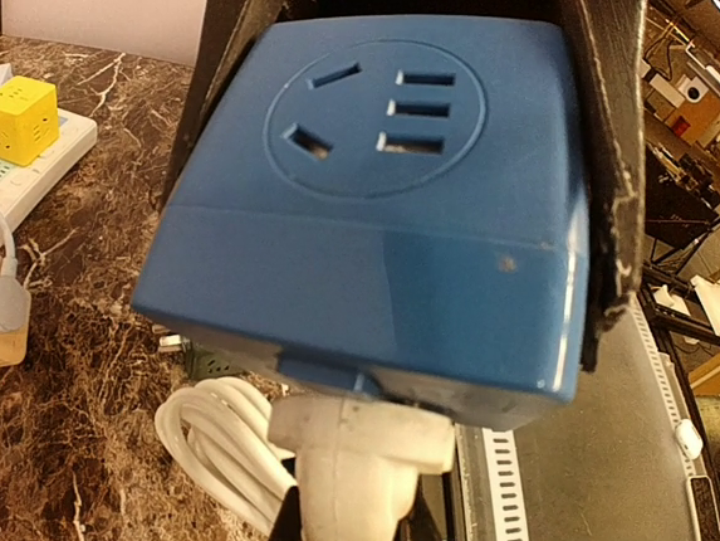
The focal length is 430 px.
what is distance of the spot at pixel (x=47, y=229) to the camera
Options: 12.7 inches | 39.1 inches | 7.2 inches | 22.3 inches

12.7 inches

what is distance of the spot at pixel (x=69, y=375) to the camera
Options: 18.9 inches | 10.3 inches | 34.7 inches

10.3 inches

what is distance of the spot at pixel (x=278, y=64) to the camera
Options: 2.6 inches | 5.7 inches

2.6 inches

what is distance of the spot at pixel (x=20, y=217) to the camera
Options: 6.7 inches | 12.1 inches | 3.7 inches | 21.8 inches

12.1 inches

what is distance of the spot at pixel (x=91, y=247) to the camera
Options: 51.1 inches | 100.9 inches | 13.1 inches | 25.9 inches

13.1 inches

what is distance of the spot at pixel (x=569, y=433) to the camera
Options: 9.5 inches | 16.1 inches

16.1 inches

